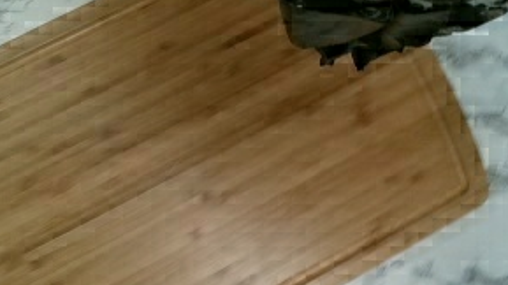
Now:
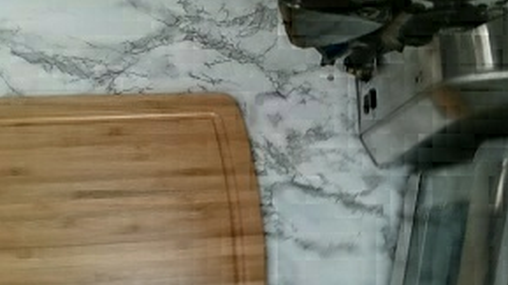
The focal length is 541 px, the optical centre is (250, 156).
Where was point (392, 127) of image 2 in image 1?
out of view
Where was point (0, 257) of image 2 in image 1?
[192, 123]
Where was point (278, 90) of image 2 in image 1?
out of view
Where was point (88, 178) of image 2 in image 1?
[230, 24]
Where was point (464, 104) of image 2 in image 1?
out of view
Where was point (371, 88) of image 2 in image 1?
out of view
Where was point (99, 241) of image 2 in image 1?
[269, 73]
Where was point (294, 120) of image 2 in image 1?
out of view
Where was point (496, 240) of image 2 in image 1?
out of view
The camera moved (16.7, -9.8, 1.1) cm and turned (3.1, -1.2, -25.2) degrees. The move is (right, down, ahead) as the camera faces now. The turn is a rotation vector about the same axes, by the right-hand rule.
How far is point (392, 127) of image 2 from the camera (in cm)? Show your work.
Match in image 1: out of view, so can't triangulate
Estimated depth ≈ 40.2 cm
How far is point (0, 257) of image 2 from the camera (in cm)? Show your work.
Match in image 1: (192, 123)
Lens distortion: small
With the camera's turn undone = (192, 123) rotated by (-3.1, 1.2, 25.2) degrees = (216, 132)
Shift in x = 216 - 0 = 216 px
Pixels from centre = 216 - 250 = -34 px
Depth = (focal length × move right - pixels from centre × move ahead) / shift = (541 × 16.7 - (-34) × 1.1) / 216 = (9034.7 - (-37.4)) / 216 = 9072.1 / 216 = 42.0 cm
